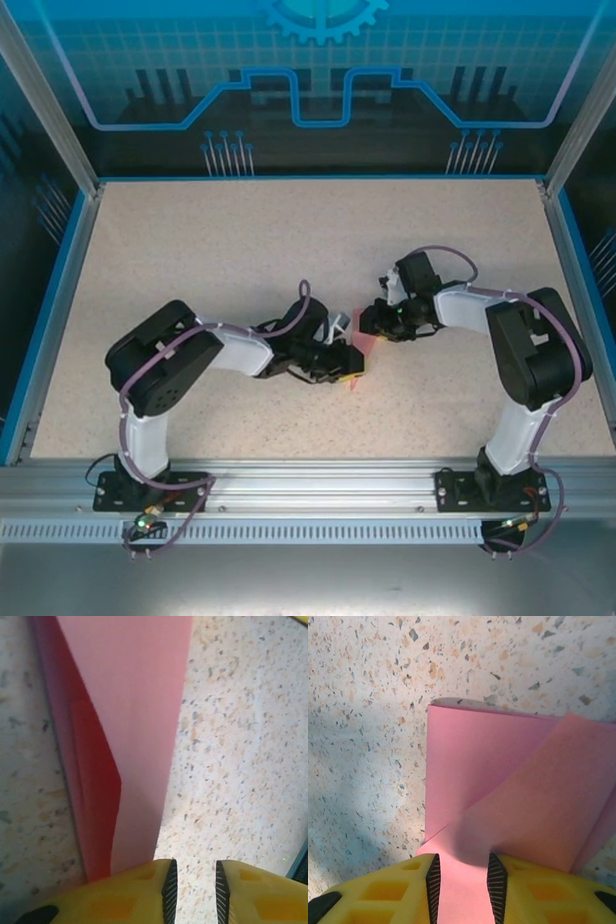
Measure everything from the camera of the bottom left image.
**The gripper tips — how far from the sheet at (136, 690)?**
~0.056 m

